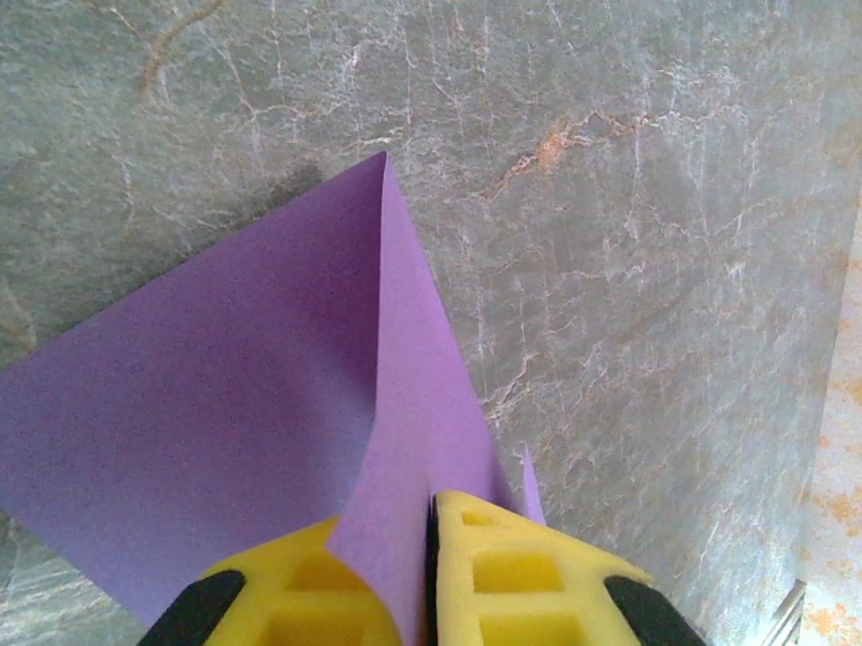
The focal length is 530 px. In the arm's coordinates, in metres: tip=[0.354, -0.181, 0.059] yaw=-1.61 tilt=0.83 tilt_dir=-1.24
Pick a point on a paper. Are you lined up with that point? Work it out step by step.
Paper: pixel (202, 420)
Going straight down, the gripper lands at: (315, 459)
Offset right in the picture ≈ -0.023 m
Offset up in the picture ≈ 0.014 m
Picture right, in the arm's axes = (cos(yaw), sin(yaw)) = (cos(-1.61), sin(-1.61)) = (-0.039, -0.999)
Picture up, in the arm's axes = (-sin(yaw), cos(yaw)) = (0.999, -0.039)
Move = offset right × picture right + offset up × picture up = -0.023 × (-0.039, -0.999) + 0.014 × (0.999, -0.039) = (0.015, 0.022) m
Target = tip + move = (0.354, -0.181) + (0.015, 0.022) = (0.369, -0.159) m
Length of the move = √(0.015² + 0.022²) = 0.027 m
Lined up (within 0.02 m)? 0.027 ≥ 0.02, so no
